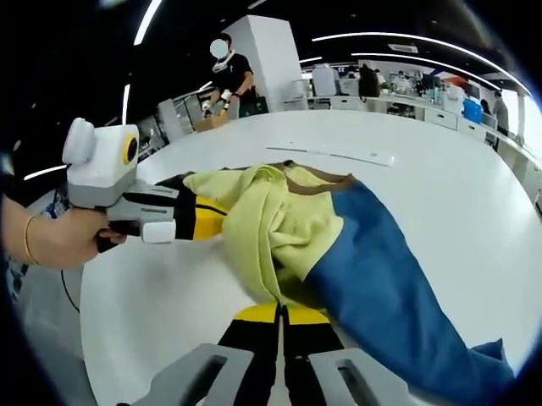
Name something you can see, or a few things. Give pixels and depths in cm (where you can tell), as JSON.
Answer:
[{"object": "person", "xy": [226, 80]}, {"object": "strip", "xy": [339, 154], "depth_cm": 32.2}, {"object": "garment", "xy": [288, 223]}]

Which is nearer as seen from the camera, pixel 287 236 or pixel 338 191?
pixel 287 236

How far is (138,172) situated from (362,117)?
1.187 m

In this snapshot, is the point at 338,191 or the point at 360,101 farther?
the point at 360,101

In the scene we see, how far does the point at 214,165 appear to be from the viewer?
16.66 inches

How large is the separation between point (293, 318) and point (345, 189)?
0.552 ft

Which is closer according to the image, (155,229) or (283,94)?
(155,229)

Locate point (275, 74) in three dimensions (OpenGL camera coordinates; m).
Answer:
(-0.047, 2.273, -2.141)

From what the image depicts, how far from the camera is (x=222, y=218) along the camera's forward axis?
0.168 m

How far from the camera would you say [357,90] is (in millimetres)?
1560

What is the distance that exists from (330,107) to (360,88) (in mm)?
488

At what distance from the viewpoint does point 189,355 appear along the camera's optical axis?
46 mm

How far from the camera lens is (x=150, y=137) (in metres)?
4.027

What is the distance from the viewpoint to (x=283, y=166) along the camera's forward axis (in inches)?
11.22

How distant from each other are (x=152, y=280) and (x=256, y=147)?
40.4cm

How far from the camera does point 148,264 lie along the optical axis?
7.54 inches

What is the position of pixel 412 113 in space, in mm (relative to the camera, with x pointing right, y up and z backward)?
(3139, 2493, -2789)

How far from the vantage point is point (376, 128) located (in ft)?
1.404
